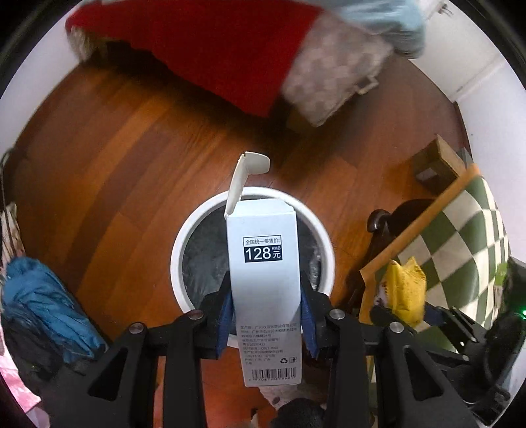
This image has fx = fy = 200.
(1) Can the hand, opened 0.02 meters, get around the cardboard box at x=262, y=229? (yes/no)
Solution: No.
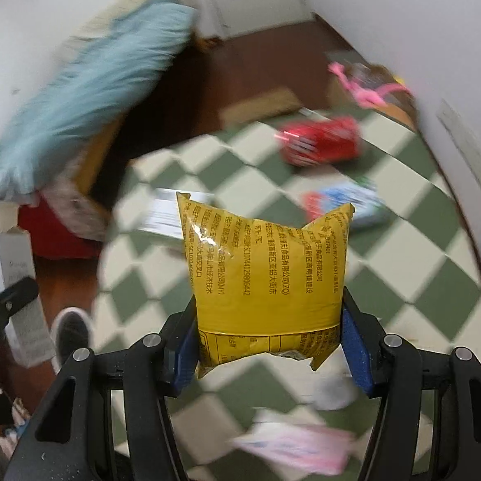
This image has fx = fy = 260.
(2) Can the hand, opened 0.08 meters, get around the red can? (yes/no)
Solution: Yes.
